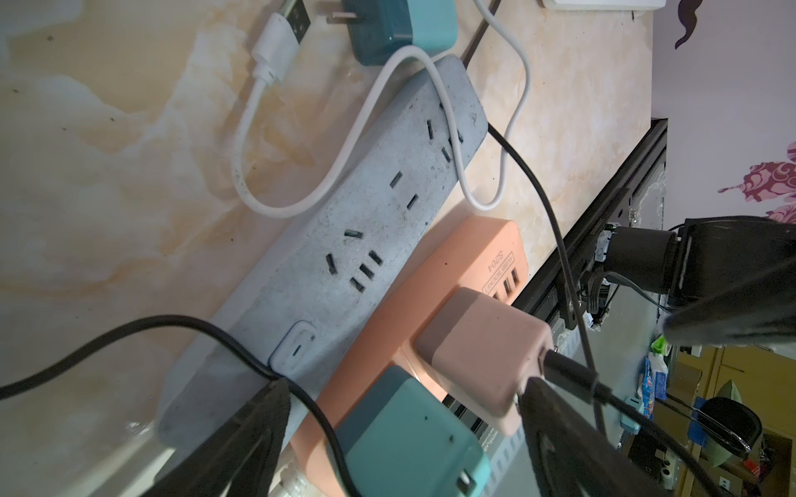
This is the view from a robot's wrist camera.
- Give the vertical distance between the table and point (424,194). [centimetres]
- It's 2.6 cm up.
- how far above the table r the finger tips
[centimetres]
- The drop is 5.1 cm.
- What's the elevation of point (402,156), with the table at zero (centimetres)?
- Its height is 2.6 cm.
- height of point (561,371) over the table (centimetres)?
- Its height is 8.3 cm.
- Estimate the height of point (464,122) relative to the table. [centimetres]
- It's 2.5 cm up.
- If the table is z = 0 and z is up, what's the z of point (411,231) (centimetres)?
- It's 2.6 cm up.
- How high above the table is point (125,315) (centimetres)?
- It's 0.0 cm up.
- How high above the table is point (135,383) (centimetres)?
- It's 0.0 cm up.
